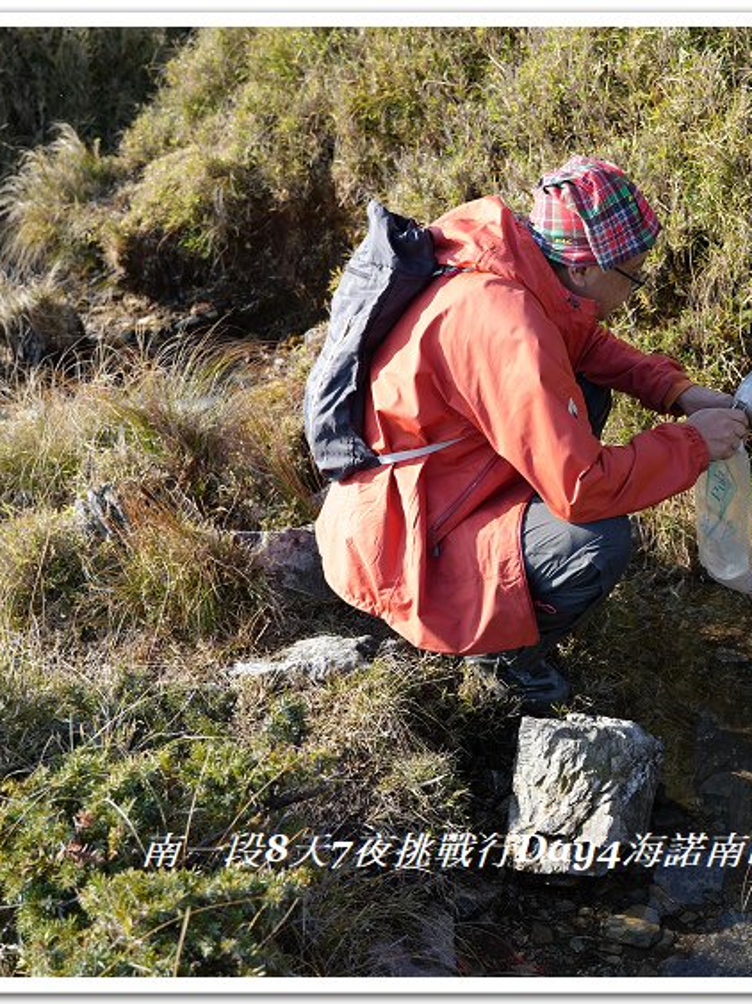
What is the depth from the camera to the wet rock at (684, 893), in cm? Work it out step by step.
Edge pixels: (651, 888), (724, 886)
Real span across the view: about 22.9 cm
Span in pixels = sqrt((724 - 651)^2 + (888 - 886)^2) = 73 px
Focal length: about 1170 px
Distance = focal length * real span / span in pixels = 1170 * 22.9 / 73 = 367.0 cm
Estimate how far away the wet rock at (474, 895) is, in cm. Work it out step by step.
Edge pixels: (451, 896), (500, 896)
Real span across the view: about 15.3 cm
Span in pixels = 500 - 451 = 49 px
Distance = focal length * real span / span in pixels = 1170 * 15.3 / 49 = 365.3 cm
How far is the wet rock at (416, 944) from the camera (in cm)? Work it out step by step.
Edge pixels: (368, 959), (458, 959)
Real span across the view: about 25.5 cm
Span in pixels = 458 - 368 = 90 px
Distance = focal length * real span / span in pixels = 1170 * 25.5 / 90 = 331.5 cm
